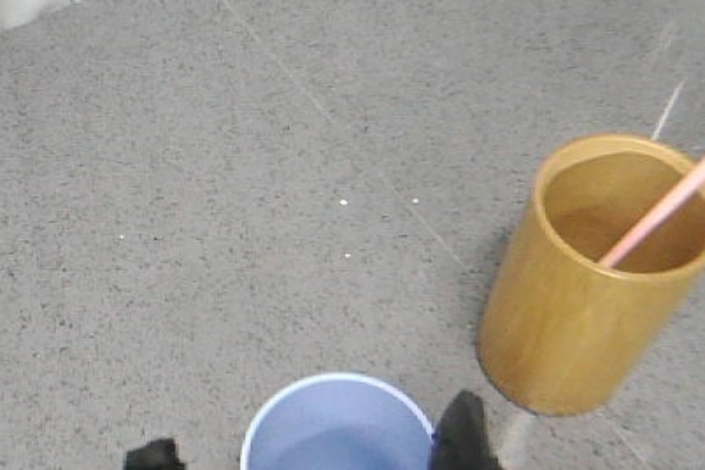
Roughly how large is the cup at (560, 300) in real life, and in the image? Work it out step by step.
Physical size ≈ 14.7 cm
Endpoints: (497, 386), (673, 150)
Size in the image = √((673 - 497)² + (386 - 150)²) = 294 px
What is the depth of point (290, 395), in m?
0.343
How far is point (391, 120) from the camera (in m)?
0.571
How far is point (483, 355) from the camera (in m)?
0.466
